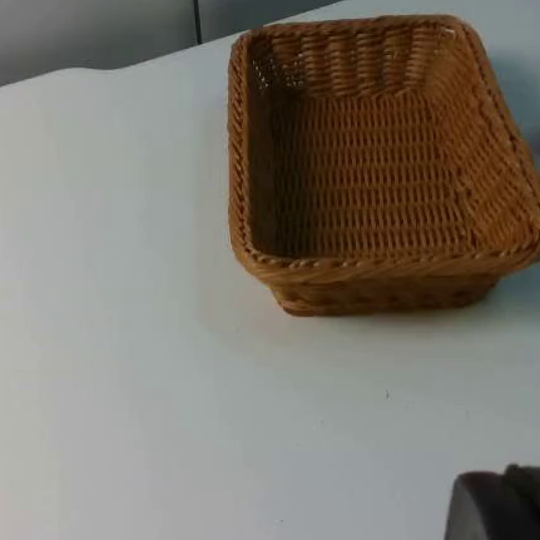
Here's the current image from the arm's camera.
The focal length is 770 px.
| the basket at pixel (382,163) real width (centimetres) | 20.2 |
